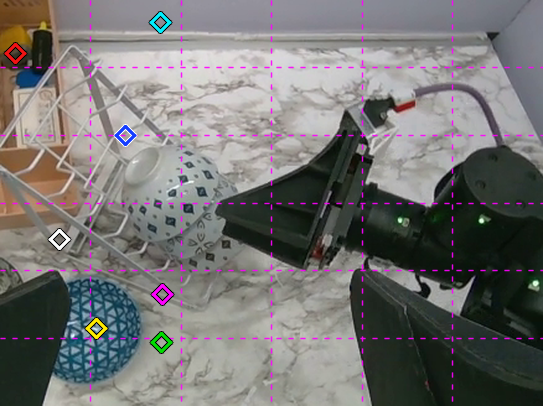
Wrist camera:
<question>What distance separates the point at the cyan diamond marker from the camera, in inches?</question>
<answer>Approx. 30.5 inches</answer>
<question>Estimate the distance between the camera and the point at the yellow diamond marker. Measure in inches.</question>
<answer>Approx. 20.3 inches</answer>
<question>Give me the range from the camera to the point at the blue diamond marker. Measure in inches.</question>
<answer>Approx. 27.3 inches</answer>
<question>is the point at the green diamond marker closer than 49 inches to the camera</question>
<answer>Yes</answer>
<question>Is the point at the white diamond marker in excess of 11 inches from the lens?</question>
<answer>Yes</answer>
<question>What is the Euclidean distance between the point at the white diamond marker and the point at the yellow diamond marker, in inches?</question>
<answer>Approx. 5.7 inches</answer>
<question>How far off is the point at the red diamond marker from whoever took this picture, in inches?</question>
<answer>Approx. 25.8 inches</answer>
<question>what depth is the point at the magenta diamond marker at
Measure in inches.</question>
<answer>Approx. 24.0 inches</answer>
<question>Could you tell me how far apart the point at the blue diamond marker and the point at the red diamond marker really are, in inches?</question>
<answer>Approx. 7.4 inches</answer>
